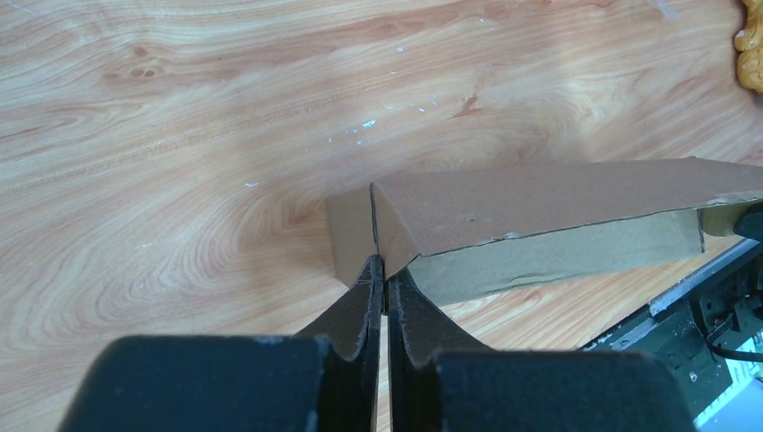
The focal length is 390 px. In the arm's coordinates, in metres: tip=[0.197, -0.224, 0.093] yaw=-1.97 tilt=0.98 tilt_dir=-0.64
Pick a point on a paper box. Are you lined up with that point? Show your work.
Paper box: pixel (489, 231)
Going straight down, the gripper lands at: (342, 256)
Error right in the picture: about 0.020 m
Error up in the picture: about 0.013 m
Picture right, in the arm's axes = (cos(yaw), sin(yaw)) = (cos(-1.97), sin(-1.97)) = (-0.389, -0.921)
Picture up, in the arm's axes = (-sin(yaw), cos(yaw)) = (0.921, -0.389)
Move = error right * picture right + error up * picture up = 0.020 * (-0.389, -0.921) + 0.013 * (0.921, -0.389) = (0.004, -0.023) m
New position = tip + move = (0.197, -0.224) + (0.004, -0.023) = (0.201, -0.247) m
Length of the move = sqrt(0.004^2 + (-0.023)^2) = 0.023 m
Lined up (within 0.02 m)? 0.023 >= 0.02, so no
